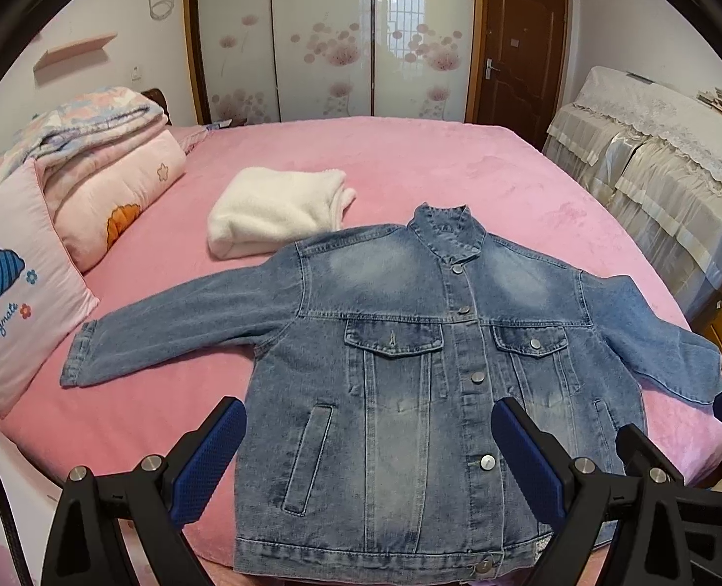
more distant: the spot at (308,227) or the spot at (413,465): spot at (308,227)
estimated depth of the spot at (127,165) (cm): 66
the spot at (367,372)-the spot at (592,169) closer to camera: spot at (367,372)
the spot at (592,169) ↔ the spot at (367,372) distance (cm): 177
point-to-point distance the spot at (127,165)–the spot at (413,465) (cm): 103
